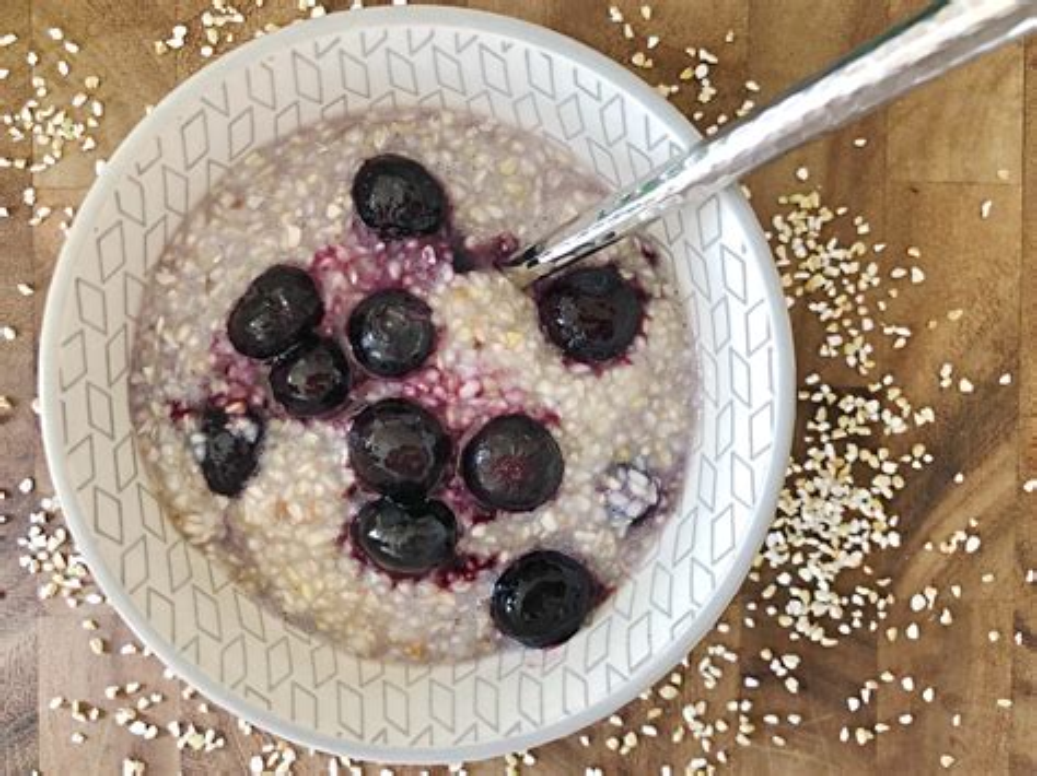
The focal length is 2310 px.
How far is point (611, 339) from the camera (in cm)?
44.3
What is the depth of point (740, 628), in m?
0.483
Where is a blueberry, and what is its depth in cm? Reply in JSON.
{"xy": [513, 464], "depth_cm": 43.5}
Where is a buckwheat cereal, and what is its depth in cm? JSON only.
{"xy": [456, 383], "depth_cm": 44.2}
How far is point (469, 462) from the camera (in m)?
0.441
